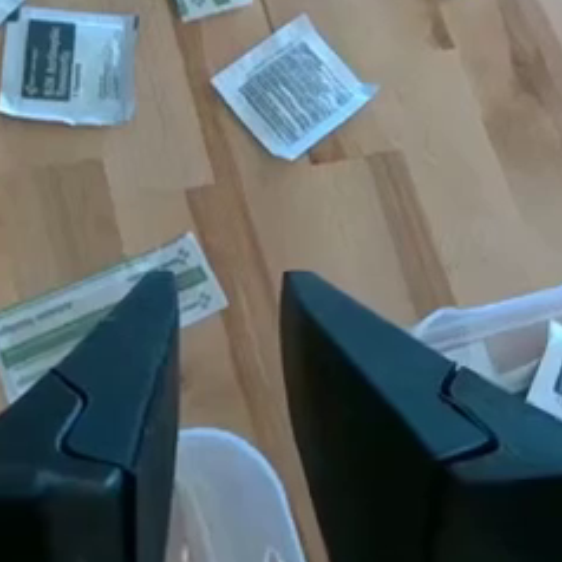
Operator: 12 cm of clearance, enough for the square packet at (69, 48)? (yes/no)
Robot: yes
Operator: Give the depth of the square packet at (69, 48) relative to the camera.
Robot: 0.329 m
